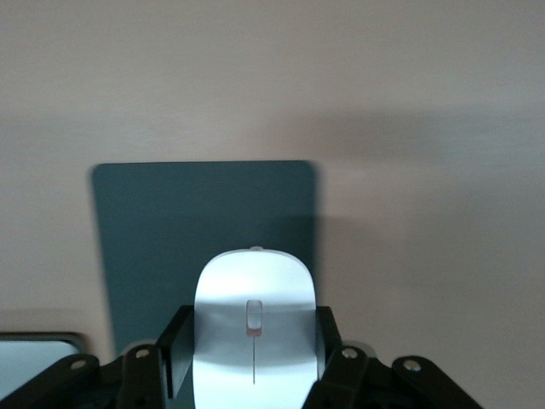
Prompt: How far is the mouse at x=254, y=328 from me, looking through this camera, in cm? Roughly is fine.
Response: 14 cm.

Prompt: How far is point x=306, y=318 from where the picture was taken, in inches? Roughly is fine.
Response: 6 in.

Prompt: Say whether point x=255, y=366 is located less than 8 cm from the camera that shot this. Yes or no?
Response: No.

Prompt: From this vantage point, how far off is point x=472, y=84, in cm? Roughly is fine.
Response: 21 cm.

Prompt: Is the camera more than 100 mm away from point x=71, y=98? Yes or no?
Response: Yes.

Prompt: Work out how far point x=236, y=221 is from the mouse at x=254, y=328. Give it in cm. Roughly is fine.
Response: 10 cm.

